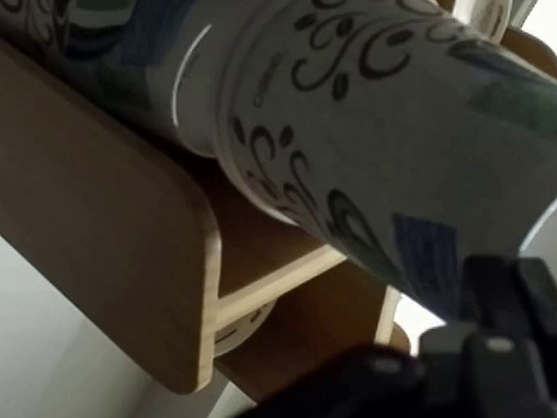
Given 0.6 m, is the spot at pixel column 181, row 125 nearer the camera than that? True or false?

True

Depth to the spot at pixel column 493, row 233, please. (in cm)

Looks like 16.4 cm.

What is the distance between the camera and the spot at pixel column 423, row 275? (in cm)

Somewhere near 17.9 cm.

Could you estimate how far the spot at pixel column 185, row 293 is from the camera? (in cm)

Around 26.6 cm.

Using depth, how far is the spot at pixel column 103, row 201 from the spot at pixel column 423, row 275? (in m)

They're about 0.143 m apart.

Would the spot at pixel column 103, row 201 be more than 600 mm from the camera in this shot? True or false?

False

